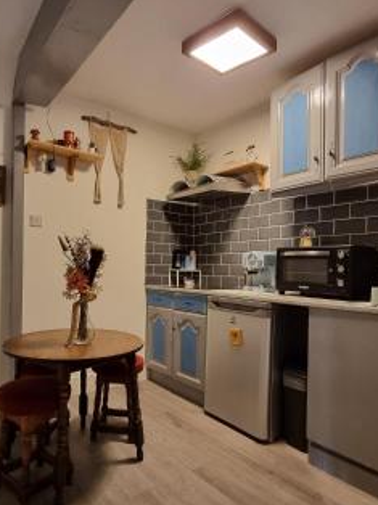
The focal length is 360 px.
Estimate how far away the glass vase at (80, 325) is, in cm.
189.5
